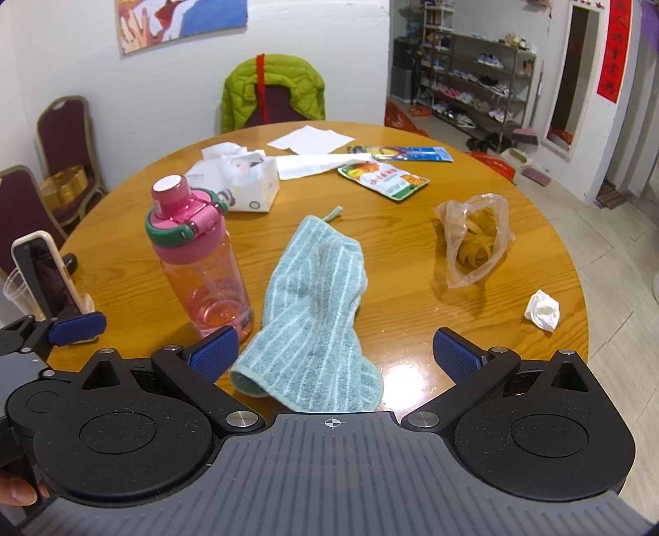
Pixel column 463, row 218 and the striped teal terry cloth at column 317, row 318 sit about 8.4 inches from each other.
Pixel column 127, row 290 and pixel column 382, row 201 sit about 17.5 inches from each other.
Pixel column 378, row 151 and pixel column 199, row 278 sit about 21.5 inches from each other.
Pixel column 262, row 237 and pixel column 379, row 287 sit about 7.7 inches from each other.
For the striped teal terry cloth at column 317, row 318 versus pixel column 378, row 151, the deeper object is pixel column 378, row 151.
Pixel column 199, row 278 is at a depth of 10.0 inches.
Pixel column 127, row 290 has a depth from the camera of 15.0 inches.
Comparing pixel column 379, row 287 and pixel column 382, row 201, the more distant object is pixel column 382, row 201.
